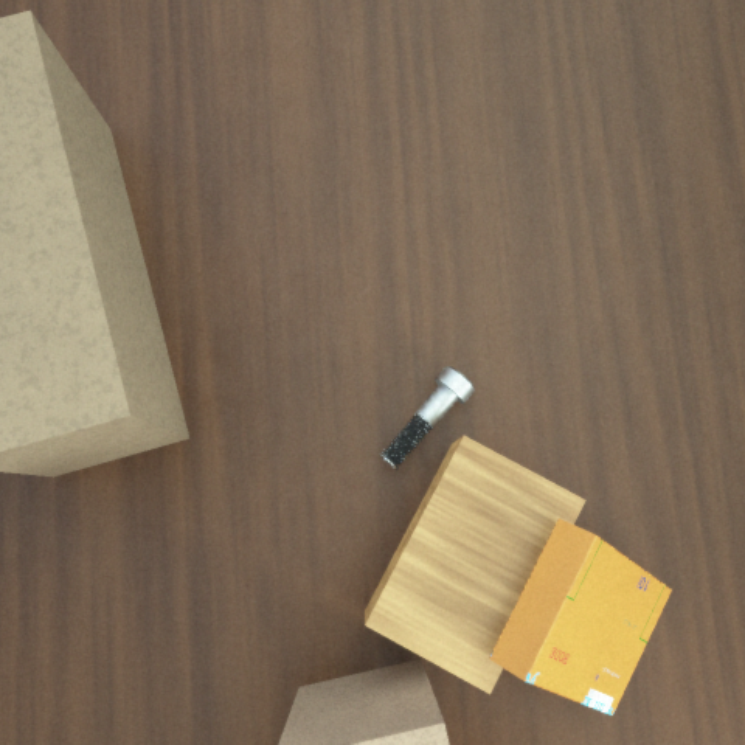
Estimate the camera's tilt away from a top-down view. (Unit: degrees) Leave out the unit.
9
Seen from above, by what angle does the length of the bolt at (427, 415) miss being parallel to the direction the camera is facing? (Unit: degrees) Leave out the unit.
37
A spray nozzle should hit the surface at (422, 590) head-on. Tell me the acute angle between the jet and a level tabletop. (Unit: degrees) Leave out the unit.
90
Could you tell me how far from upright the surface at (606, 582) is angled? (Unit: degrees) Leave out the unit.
42
